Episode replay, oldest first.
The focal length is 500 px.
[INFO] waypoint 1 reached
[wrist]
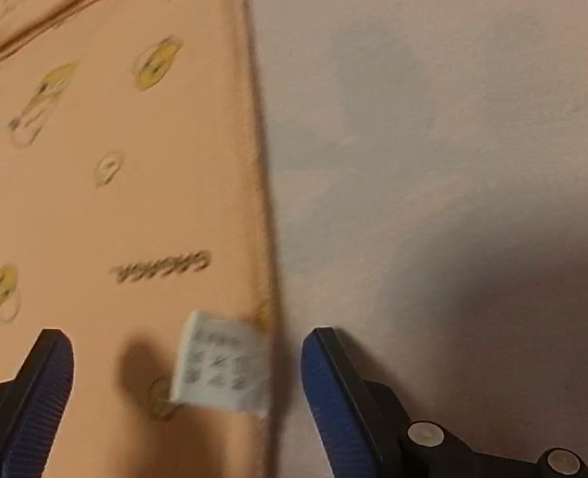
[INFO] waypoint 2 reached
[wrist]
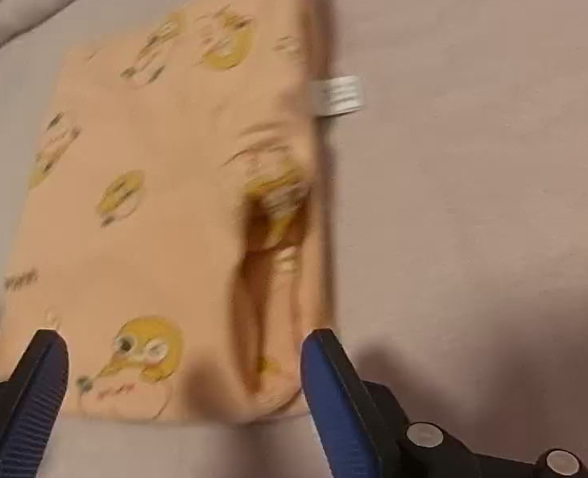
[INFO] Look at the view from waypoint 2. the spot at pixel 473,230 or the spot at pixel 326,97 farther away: the spot at pixel 326,97
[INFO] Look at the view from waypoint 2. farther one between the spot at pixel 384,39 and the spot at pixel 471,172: the spot at pixel 384,39
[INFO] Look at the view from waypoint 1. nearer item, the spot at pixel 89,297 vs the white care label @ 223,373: the white care label @ 223,373
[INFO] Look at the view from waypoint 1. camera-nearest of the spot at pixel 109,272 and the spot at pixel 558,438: the spot at pixel 558,438
